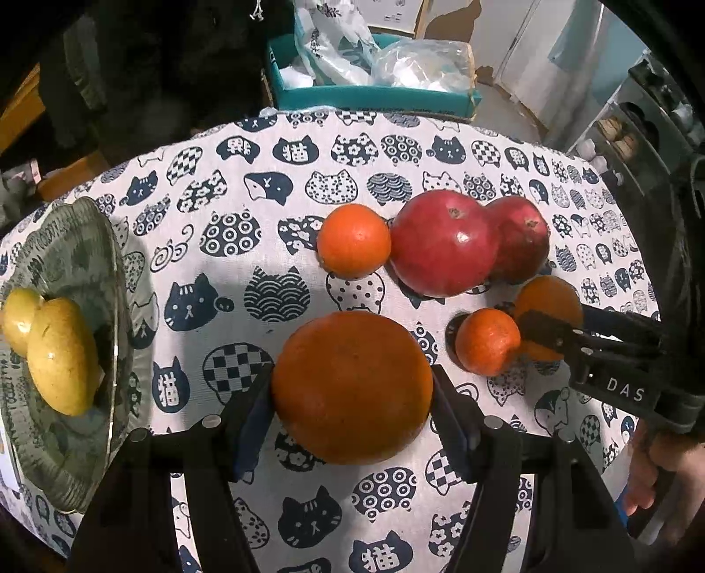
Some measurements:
In this image, the depth of the surface at <170, 192> is roughly 17.3 cm.
The surface at <250, 305> has a depth from the camera of 15.3 cm.
The estimated distance from the surface at <170, 192> to the surface at <134, 284> is 7.9 cm.
